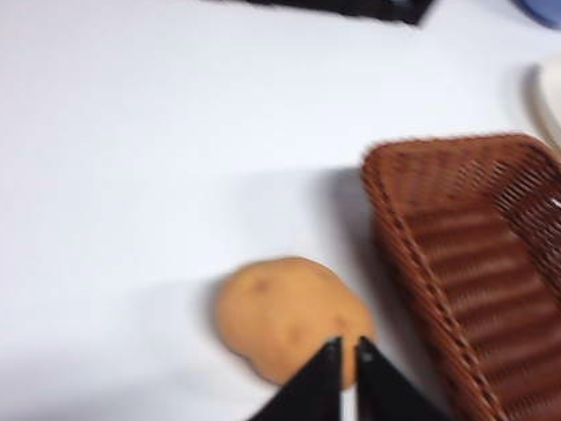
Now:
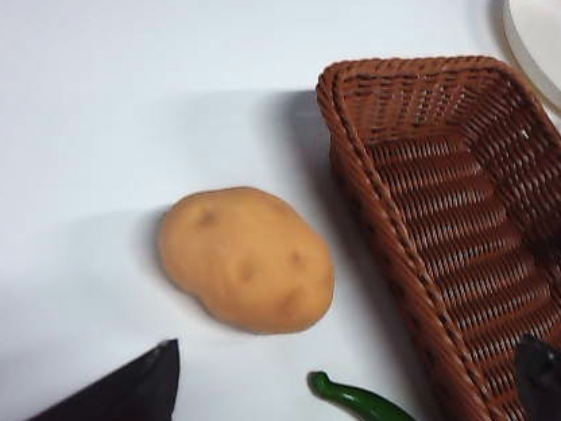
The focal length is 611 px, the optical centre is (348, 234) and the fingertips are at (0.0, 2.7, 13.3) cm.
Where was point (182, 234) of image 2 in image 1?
[237, 300]
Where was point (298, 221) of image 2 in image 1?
[342, 287]
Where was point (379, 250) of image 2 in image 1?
[418, 314]
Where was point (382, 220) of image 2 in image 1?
[419, 286]
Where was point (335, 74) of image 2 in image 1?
[375, 153]
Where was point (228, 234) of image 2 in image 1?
[278, 300]
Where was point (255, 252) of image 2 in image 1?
[303, 317]
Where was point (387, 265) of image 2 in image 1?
[425, 328]
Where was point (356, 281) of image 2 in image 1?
[396, 344]
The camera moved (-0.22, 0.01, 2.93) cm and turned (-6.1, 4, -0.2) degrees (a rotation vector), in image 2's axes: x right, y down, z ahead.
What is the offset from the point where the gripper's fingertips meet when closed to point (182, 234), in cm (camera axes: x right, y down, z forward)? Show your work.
Match in image 1: (237, 300)
Lens distortion: small, but the shift is too small to rely on once the turn is undone
Depth ≈ 29.7 cm
Right of the camera = (x − centre x) × depth / focal length = (182 − 348) × 29.7 / 611 = -8.1 cm
Down from the camera = (y − centre y) × depth / focal length = (234 − 234) × 29.7 / 611 = 0.0 cm
From the fingertips = (right, down, depth) − fingertips = (-8.1, 0.0, 29.7) − (0.0, 2.7, 13.3) = (-8.1, -2.7, 16.4) cm
Between the fingers? no
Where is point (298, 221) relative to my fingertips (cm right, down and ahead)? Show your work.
Match in image 1: (342, 287)
Lens distortion: small
Corrected for the turn = (342, 287) rotated by (6.1, -4, 0.2) degrees = (299, 222)
Disparity in x = 299 − 298 = 1 px, too small to triangulate
Depth ≈ 32.3 cm
Right of the camera = (x − centre x) × depth / focal length = (298 − 348) × 32.3 / 611 = -2.6 cm
Down from the camera = (y − centre y) × depth / focal length = (221 − 234) × 32.3 / 611 = -0.7 cm
From the fingertips = (right, down, depth) − fingertips = (-2.6, -0.7, 32.3) − (0.0, 2.7, 13.3) = (-2.6, -3.4, 19.0) cm
Between the fingers? no
